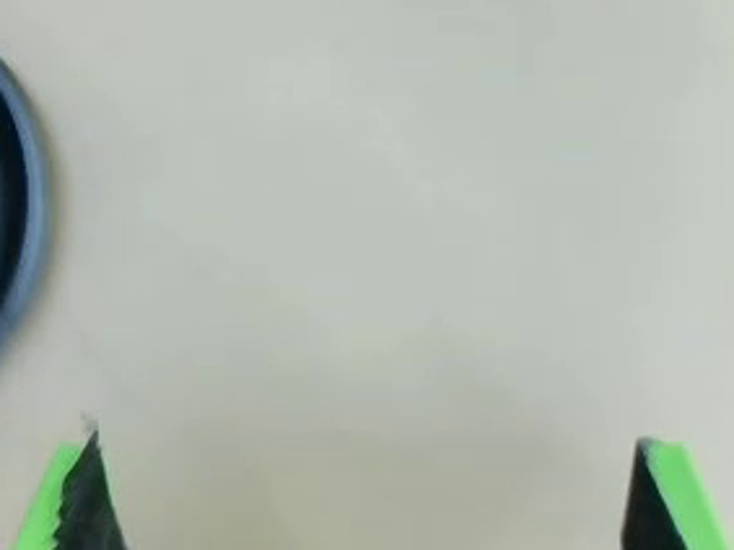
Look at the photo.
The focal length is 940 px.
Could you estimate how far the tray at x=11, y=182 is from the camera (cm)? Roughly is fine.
About 24 centimeters
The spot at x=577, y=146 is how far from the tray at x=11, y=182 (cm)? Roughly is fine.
About 16 centimeters
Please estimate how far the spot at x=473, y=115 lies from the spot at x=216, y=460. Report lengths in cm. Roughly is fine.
About 12 centimeters
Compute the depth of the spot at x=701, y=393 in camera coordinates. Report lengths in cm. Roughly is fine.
About 26 centimeters
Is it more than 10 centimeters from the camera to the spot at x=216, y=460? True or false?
True
